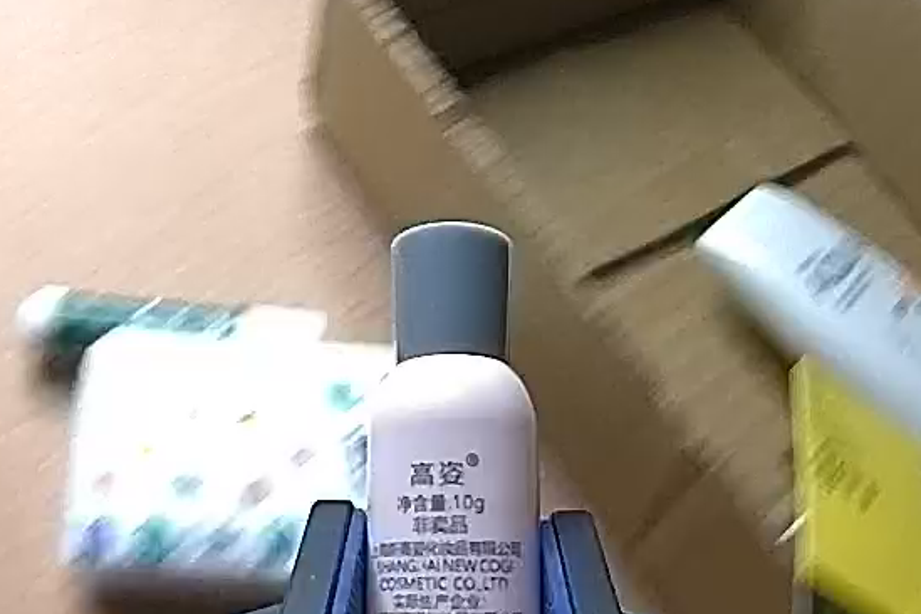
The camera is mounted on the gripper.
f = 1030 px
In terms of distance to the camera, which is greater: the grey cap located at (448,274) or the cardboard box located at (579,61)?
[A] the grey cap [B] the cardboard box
B
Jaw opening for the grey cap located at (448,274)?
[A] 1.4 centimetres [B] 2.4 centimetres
A
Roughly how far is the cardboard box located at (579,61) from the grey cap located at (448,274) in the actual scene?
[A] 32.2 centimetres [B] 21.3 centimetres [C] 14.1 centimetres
B
